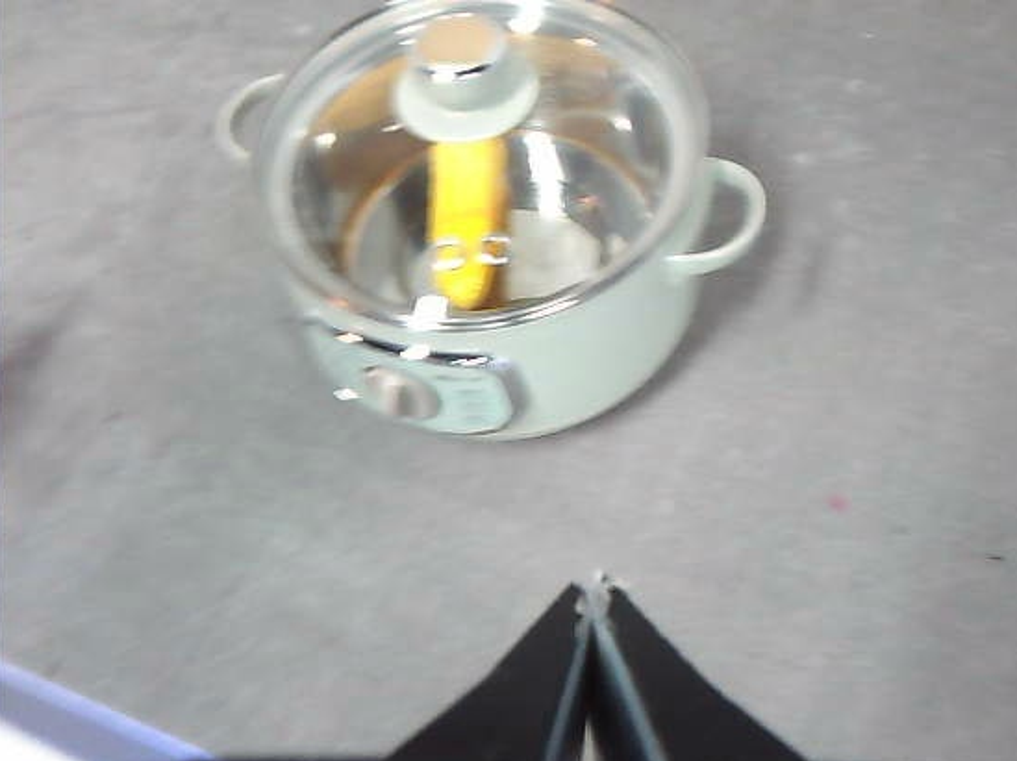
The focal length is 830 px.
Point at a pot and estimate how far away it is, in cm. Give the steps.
Position in the image: (551, 361)
Edges: (304, 322), (700, 85)
Apparent span = √((700 − 304)² + (322 − 85)²) = 462 px
True span ≈ 23.9 cm
Depth = focal length × true span ÷ apparent span = 830 × 23.9 ÷ 462 = 42.9 cm
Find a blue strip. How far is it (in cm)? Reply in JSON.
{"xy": [86, 711], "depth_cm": 45.6}
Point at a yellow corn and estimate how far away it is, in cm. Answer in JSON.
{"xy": [469, 223], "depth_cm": 46.9}
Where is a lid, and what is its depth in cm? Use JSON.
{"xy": [484, 167], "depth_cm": 46.1}
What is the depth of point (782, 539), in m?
0.476
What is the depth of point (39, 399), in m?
0.542
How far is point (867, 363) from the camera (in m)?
0.522
